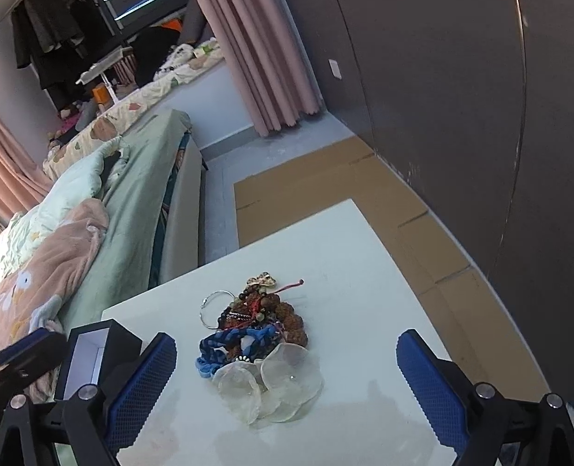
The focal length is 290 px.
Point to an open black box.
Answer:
(93, 361)

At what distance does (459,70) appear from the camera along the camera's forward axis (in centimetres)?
44.9

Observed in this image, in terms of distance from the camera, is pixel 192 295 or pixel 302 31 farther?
pixel 302 31

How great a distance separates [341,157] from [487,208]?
0.822 metres

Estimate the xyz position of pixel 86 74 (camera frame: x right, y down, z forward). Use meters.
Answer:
(-1.282, -1.055, 1.291)

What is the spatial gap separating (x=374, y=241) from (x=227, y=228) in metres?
0.975

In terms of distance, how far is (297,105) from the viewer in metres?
1.624

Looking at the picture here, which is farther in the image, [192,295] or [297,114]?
[297,114]

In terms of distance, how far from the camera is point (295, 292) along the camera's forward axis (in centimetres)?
31.0

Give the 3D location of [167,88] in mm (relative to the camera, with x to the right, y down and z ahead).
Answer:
(-711, -880, 1452)

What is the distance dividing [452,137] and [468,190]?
142 mm

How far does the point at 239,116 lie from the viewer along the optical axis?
1.690 m

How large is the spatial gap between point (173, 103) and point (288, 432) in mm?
1780

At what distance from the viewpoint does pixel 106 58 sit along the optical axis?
4.203 feet

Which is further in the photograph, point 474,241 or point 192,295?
point 474,241

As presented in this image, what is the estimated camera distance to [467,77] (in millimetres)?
436

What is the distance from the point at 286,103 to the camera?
1542mm

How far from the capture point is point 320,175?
1.252 meters
